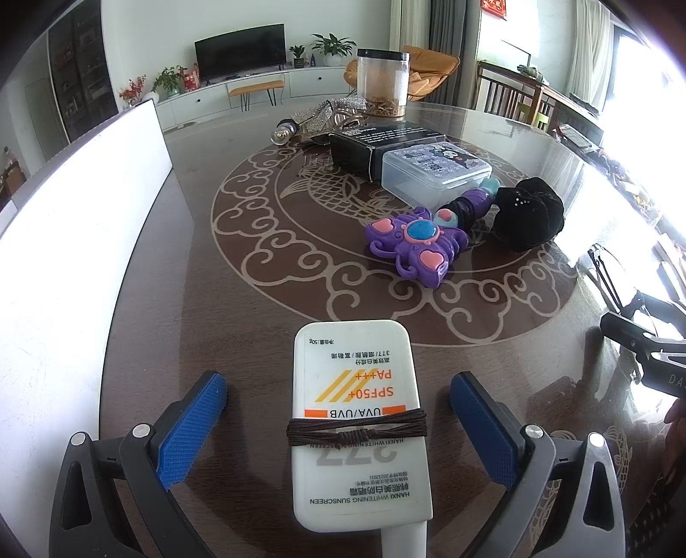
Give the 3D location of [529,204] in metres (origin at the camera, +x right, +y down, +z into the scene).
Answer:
(0.125, -0.052, 0.141)

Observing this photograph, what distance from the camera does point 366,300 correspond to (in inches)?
5.88

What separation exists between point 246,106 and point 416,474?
2.939m

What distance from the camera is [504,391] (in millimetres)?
113

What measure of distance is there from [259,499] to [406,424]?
2.83 inches

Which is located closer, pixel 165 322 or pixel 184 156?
pixel 165 322

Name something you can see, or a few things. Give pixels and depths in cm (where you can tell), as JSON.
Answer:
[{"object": "black velvet pouch", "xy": [528, 219], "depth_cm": 14.8}, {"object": "clear plastic box", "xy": [436, 170]}, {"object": "purple butterfly-shaped toy", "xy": [415, 245], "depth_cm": 15.0}, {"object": "black cardboard box", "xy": [382, 145], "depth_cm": 20.2}, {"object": "flat white sunscreen tube", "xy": [360, 479], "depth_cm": 7.4}, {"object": "dark wooden table", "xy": [240, 309], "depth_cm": 14.4}]

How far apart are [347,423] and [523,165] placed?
0.407m

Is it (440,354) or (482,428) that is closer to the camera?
(482,428)

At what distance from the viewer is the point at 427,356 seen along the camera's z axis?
0.419ft

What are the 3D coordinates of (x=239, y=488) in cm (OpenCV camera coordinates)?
(-4.5, 9.1, 8.3)

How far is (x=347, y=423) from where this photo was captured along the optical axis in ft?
0.284

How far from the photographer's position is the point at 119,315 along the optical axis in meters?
0.138

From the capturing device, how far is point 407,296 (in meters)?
0.151

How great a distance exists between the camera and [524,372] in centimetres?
11.9

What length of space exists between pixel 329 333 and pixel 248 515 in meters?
0.093

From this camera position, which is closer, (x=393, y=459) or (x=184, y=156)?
(x=393, y=459)

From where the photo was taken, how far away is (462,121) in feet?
1.370
